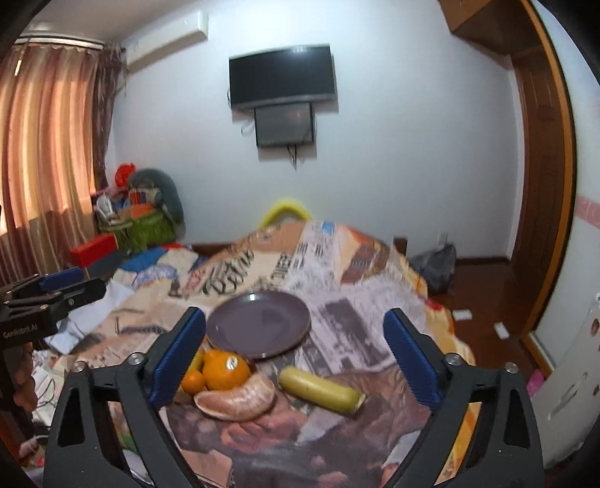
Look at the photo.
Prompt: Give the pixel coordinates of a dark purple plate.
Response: <259, 323>

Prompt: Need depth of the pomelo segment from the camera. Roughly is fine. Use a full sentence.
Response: Looking through the camera, the pomelo segment is about 231 mm away.

